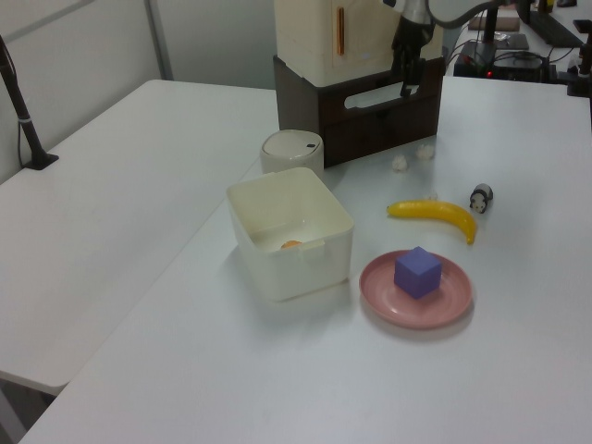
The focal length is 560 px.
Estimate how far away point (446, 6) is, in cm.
97.9
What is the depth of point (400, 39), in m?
1.18
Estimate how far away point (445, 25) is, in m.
1.01
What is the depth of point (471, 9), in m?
0.97
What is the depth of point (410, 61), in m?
1.21
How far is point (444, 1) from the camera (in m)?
0.98
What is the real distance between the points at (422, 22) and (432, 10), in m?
0.13
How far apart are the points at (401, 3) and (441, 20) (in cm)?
15.5
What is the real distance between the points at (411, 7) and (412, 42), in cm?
7.5
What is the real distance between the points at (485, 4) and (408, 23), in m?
0.22
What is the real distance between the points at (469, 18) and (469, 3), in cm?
2.9
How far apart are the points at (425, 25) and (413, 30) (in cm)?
3.0
